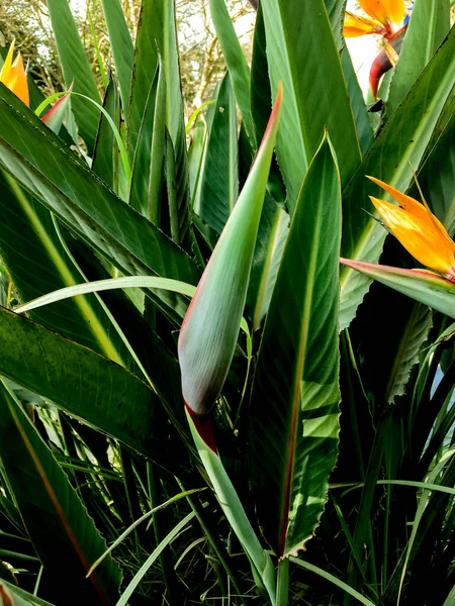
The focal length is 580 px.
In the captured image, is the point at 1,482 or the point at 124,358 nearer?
the point at 124,358

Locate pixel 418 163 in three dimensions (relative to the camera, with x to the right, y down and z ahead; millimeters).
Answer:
(128, -94, 387)

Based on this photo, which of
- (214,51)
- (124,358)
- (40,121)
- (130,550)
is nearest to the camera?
(40,121)

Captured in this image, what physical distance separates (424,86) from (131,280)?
0.23 m

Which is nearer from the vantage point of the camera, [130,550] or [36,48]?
[130,550]

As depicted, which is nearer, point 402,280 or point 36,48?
point 402,280

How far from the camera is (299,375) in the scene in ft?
1.09

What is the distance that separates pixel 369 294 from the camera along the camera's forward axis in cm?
42

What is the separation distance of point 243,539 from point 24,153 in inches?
9.2

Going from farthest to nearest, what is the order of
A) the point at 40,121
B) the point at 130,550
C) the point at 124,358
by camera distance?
the point at 130,550 > the point at 124,358 > the point at 40,121

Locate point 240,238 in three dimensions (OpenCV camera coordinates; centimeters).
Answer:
(0, -2, 22)

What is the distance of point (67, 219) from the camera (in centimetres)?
29

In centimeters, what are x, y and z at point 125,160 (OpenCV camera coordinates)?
(-8, -11, 45)

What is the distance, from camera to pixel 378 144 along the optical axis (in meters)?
0.38

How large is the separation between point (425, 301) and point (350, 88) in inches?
11.0

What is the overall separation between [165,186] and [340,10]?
0.64 ft

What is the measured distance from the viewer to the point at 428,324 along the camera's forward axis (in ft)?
1.28

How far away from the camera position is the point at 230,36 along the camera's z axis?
21.0 inches

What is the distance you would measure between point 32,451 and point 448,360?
1.29ft

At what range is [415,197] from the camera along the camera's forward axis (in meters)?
0.40

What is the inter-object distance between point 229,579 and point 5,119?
37 cm

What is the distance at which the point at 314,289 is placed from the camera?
0.31 m

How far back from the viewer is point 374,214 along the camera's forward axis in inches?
15.7
